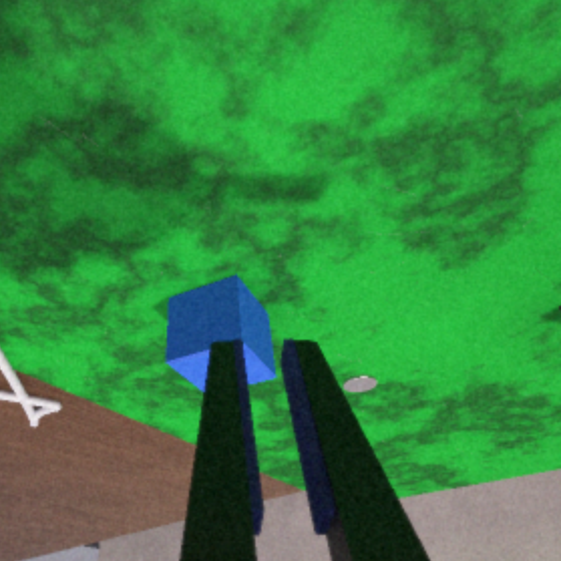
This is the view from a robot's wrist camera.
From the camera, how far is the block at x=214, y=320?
Roughly 19.2cm
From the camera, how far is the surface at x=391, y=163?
Roughly 16.5cm
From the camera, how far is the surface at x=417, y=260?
Roughly 20.9cm
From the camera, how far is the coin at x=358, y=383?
Roughly 29.2cm
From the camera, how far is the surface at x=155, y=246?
Roughly 18.2cm
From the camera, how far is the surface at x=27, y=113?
Roughly 12.8cm
